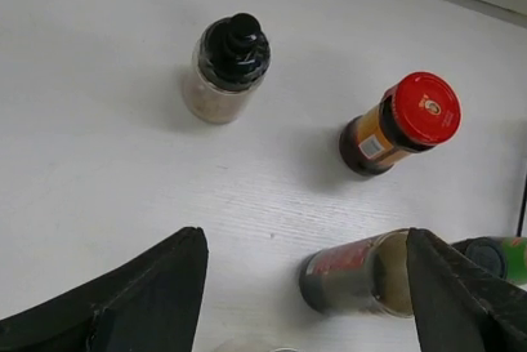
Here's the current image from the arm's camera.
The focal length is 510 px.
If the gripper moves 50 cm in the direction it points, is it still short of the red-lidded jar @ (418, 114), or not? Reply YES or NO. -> NO
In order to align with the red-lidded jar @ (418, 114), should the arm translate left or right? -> Easy: right.
